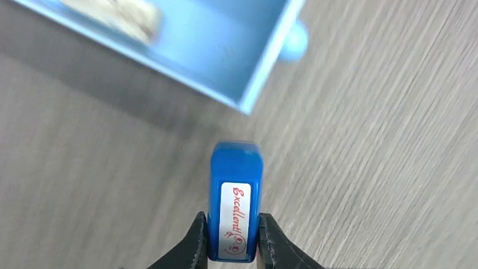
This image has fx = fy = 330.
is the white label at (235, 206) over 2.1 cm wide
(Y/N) N.
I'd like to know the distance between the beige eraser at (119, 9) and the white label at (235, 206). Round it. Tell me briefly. The distance is about 14 cm.
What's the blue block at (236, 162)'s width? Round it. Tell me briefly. Roughly 2 cm.
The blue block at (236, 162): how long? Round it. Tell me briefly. It's 5 cm long.
